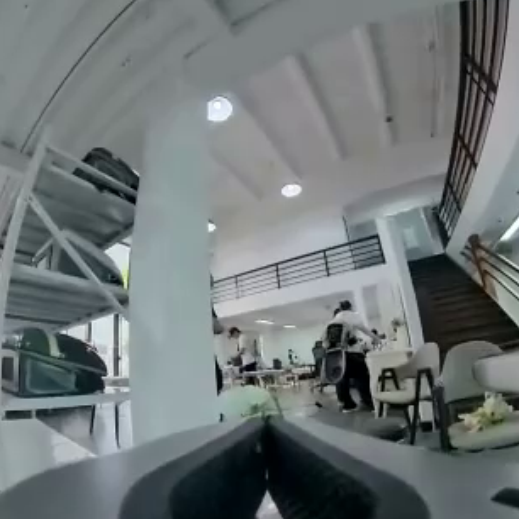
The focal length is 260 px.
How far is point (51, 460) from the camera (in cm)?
98.2
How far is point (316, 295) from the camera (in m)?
6.73
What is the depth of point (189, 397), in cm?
81.9
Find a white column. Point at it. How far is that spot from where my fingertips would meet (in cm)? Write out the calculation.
Where the fingertips would meet: pixel (280, 410), depth ~ 11.0 cm
White column: pixel (173, 385), depth ~ 78.0 cm
Ahead = object depth - fingertip depth = 78.0 - 11.0 = 67.0 cm
Right of the fingertips ~ -29.6 cm
Down from the fingertips ~ 25.1 cm
Distance = sqrt(ahead**2 + right**2 + down**2) = sqrt(67.0**2 + (-29.6)**2 + 25.1**2) = 77.4 cm
